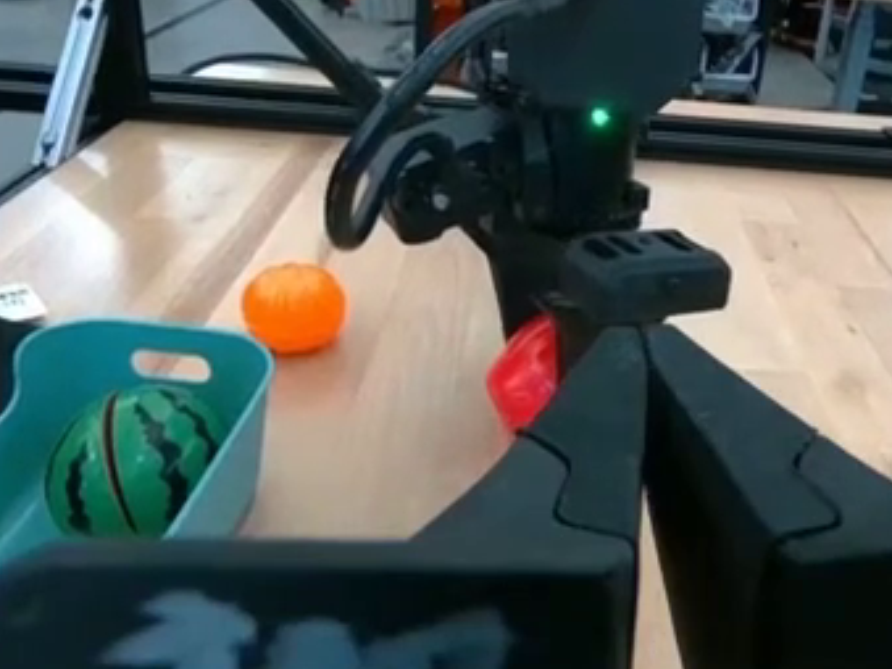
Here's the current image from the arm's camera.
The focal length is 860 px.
Q1. How far do you reckon the green ball @ (138, 446) is from the orange ball @ (296, 293)? I need it in cm. Number only.
A1. 14.8

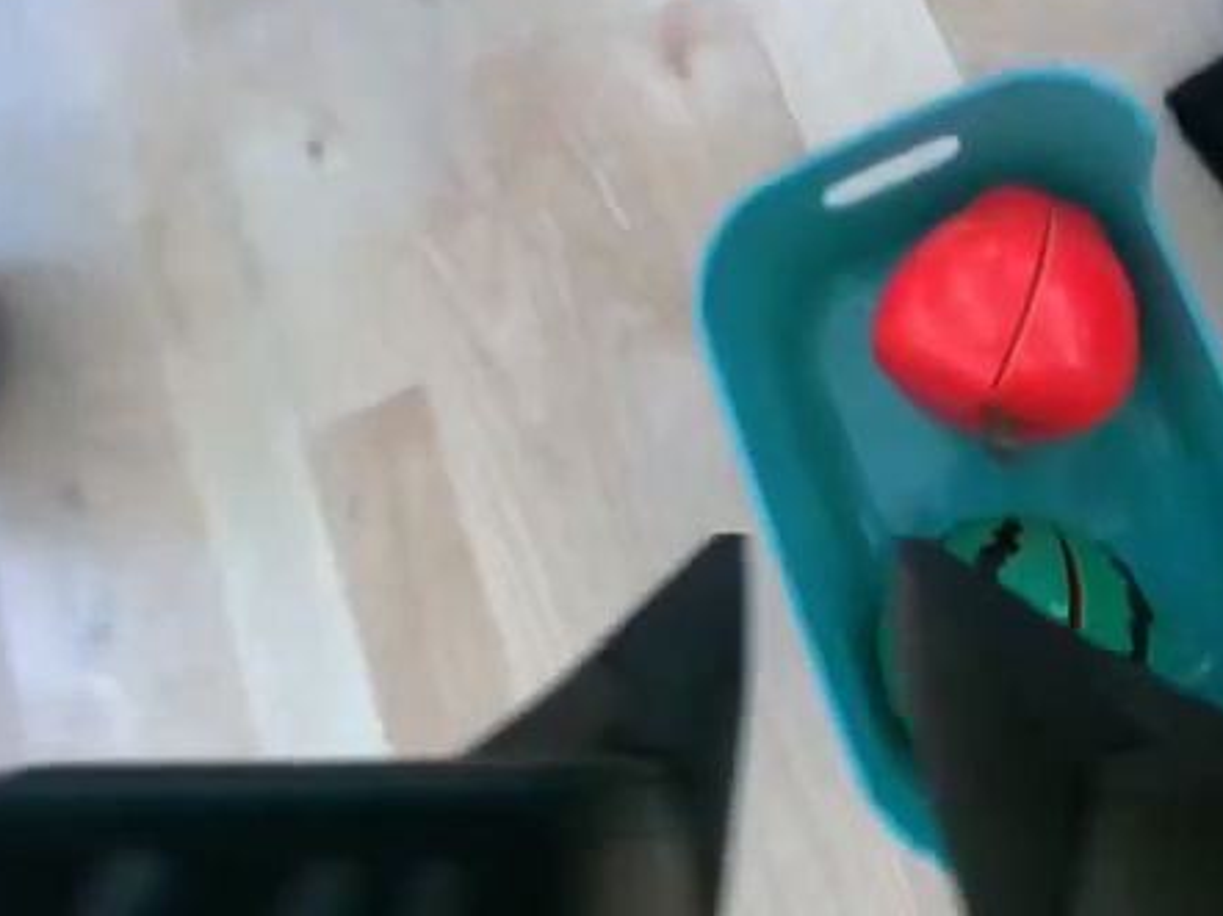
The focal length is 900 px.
Q2. How far do you reckon the red toy fruit @ (1003, 330) is from the teal tupperware @ (867, 474)? I need it in cm. Number only.
A2. 7.0

